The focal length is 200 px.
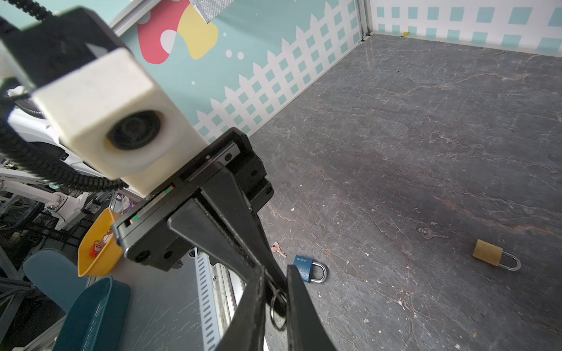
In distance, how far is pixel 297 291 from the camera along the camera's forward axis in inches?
2.93

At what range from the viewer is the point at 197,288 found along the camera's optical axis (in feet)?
1.496

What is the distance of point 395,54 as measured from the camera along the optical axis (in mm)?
569

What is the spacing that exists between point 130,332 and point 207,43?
29.12 inches

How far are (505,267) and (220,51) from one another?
734 millimetres

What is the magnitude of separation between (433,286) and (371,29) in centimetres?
79.0

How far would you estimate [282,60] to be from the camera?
688 mm

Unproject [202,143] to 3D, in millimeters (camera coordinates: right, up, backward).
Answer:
(-50, 16, -134)

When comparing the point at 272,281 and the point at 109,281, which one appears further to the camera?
the point at 109,281

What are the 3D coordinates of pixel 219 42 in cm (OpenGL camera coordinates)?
(-17.0, 35.1, -58.6)

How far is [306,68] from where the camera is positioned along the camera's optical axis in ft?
2.421

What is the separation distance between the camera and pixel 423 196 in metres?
0.339

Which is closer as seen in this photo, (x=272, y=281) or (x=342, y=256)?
(x=272, y=281)

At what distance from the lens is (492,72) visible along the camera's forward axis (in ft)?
1.313

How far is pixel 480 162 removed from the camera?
1.071 ft

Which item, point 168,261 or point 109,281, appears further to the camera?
point 109,281

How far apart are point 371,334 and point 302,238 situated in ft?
0.568

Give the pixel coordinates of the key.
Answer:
[278,303]
